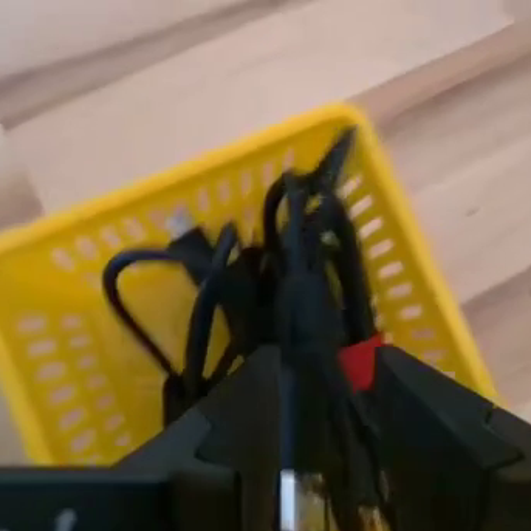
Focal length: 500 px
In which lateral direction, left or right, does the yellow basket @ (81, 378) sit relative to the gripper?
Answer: Left
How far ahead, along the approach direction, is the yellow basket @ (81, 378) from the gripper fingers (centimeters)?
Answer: 3.5 cm
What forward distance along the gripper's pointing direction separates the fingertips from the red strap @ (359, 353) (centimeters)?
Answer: 2.1 cm
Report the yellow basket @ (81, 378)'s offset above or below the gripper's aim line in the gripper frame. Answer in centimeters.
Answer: 2.3 cm down
